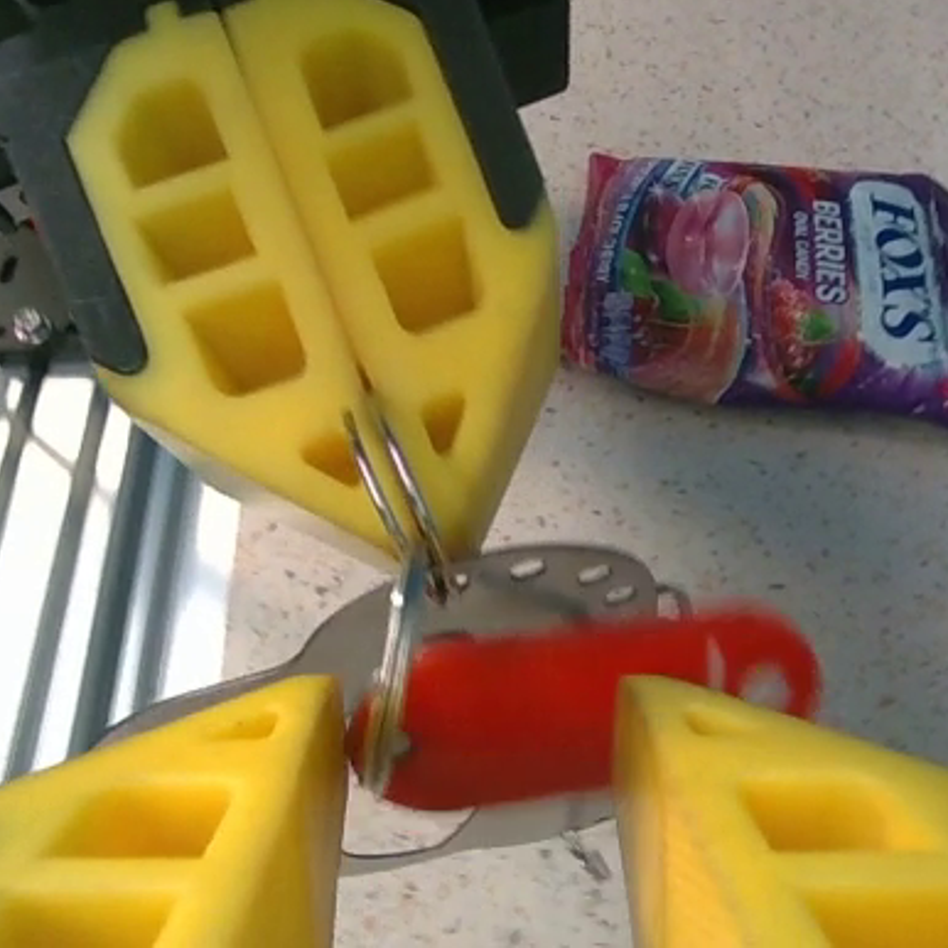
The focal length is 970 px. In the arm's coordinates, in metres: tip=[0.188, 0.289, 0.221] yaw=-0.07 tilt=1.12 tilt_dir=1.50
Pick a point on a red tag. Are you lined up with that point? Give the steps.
Red tag: pixel (507, 720)
Where the gripper would land if it went straight down: (480, 739)
Gap right in the image ≈ 0.003 m
Gap up in the image ≈ 0.001 m
Image right, in the arm's axes = (cos(yaw), sin(yaw)) = (cos(-0.07), sin(-0.07)) = (0.998, -0.070)
Image up, in the arm's axes = (-sin(yaw), cos(yaw)) = (0.070, 0.998)
Move = gap right × image right + gap up × image up = 0.003 × (0.998, -0.070) + 0.001 × (0.070, 0.998) = (0.003, 0.001) m
Target = tip + move = (0.188, 0.289) + (0.003, 0.001) = (0.191, 0.290) m
Distance to move = √(0.003² + 0.001²) = 0.003 m
Lined up (within 0.02 m)? 0.003 < 0.02, so yes
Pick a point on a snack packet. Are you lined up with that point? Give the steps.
Snack packet: pixel (733, 283)
Where the gripper would land if it went straight down: (480, 739)
Gap right in the image ≈ 0.099 m
Gap up in the image ≈ 0.223 m
Image right, in the arm's axes = (cos(yaw), sin(yaw)) = (cos(-0.07), sin(-0.07)) = (0.998, -0.070)
Image up, in the arm's axes = (-sin(yaw), cos(yaw)) = (0.070, 0.998)
Move = gap right × image right + gap up × image up = 0.099 × (0.998, -0.070) + 0.223 × (0.070, 0.998) = (0.114, 0.216) m
Target = tip + move = (0.188, 0.289) + (0.114, 0.216) = (0.302, 0.505) m
Distance to move = √(0.114² + 0.216²) = 0.244 m
Lined up (within 0.02 m)? 0.244 ≥ 0.02, so no
